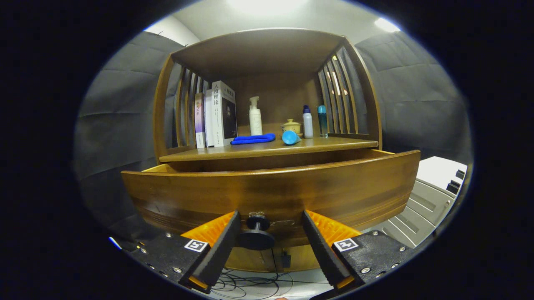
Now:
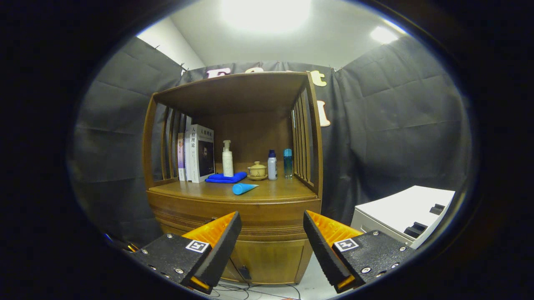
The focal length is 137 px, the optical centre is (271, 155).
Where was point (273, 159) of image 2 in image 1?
[309, 115]
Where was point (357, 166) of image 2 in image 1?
hidden
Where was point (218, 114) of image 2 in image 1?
[238, 76]
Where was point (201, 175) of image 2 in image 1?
[225, 137]
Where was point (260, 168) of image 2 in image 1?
[296, 124]
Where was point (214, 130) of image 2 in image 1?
[236, 92]
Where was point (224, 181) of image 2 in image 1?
[255, 141]
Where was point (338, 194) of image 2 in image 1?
hidden
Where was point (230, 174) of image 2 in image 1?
[260, 134]
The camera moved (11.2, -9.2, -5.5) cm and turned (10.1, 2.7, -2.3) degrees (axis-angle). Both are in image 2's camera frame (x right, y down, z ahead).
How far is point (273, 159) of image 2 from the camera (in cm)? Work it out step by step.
Match in image 1: (309, 115)
Lens distortion: too large to triangulate
Depth by eye ~ 54.1 cm
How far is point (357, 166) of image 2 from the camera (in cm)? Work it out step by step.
Match in image 1: hidden, so can't triangulate
Depth by eye ~ 95.5 cm
